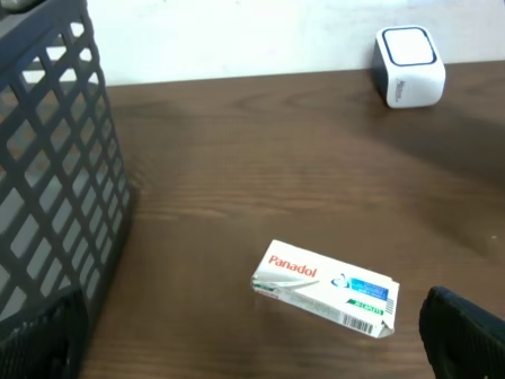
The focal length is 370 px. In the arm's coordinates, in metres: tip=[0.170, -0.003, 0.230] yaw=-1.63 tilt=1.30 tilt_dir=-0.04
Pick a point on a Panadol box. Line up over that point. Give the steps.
Panadol box: at (346, 293)
Where the gripper would land: below the picture
Offset right in the picture: about 0.072 m
Offset up in the picture: about 0.127 m
Picture right, in the arm's axes = (cos(yaw), sin(yaw)) = (cos(-1.63), sin(-1.63)) = (-0.059, -0.998)
Picture up, in the arm's axes = (-sin(yaw), cos(yaw)) = (0.998, -0.059)
Move = offset right * picture right + offset up * picture up = 0.072 * (-0.059, -0.998) + 0.127 * (0.998, -0.059) = (0.122, -0.079) m
New position = tip + move = (0.170, -0.003) + (0.122, -0.079) = (0.292, -0.082) m
Distance to move = sqrt(0.122^2 + (-0.079)^2) = 0.145 m
Already lined up (within 0.02 m)? 0.145 >= 0.02, so no
